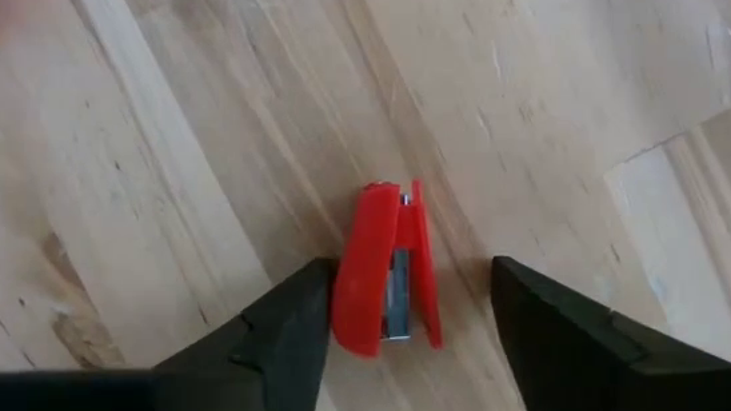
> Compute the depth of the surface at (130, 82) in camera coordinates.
Around 10.8 cm
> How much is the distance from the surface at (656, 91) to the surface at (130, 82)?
Around 13.1 cm
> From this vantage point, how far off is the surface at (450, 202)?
Around 10.8 cm
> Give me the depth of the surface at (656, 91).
Around 10.4 cm
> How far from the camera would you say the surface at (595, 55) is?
Around 10.4 cm
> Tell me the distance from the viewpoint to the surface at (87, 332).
Around 11.3 cm
